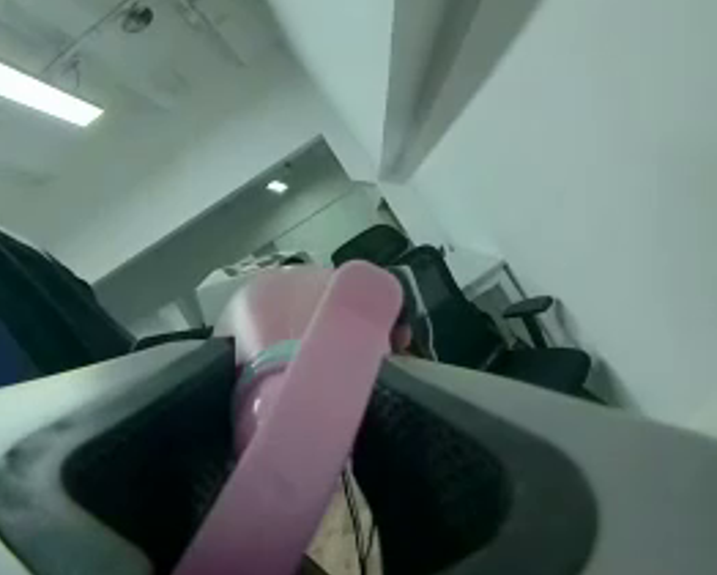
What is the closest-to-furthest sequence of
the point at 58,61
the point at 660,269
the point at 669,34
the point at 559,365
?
1. the point at 669,34
2. the point at 660,269
3. the point at 559,365
4. the point at 58,61

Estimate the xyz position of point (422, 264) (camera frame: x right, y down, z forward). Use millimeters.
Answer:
(277, -95, 1813)

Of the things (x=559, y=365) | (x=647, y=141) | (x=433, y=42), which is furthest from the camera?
(x=559, y=365)

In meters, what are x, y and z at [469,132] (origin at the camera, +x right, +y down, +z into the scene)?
(0.361, -0.467, 1.230)

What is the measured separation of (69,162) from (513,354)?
4.297m

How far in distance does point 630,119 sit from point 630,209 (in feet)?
0.722

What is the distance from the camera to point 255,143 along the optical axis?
11.271 feet

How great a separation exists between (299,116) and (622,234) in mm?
3115

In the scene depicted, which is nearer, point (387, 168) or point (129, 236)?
point (387, 168)

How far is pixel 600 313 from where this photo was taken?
1.193m

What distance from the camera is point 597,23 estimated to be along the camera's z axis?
0.458 m

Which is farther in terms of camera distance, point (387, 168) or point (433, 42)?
point (387, 168)

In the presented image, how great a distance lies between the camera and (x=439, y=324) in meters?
1.747

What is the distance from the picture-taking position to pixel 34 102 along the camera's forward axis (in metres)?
1.790

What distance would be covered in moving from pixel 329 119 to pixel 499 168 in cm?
250.4

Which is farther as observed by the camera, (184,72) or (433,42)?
(184,72)

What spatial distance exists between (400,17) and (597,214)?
0.591 metres

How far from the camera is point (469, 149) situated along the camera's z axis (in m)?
1.339

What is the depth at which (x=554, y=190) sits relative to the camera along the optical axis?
971 mm

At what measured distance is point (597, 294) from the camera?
1120 mm

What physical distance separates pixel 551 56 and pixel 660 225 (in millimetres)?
351

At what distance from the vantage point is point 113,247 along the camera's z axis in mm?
3669

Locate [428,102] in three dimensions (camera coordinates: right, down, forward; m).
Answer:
(0.266, -0.639, 1.367)
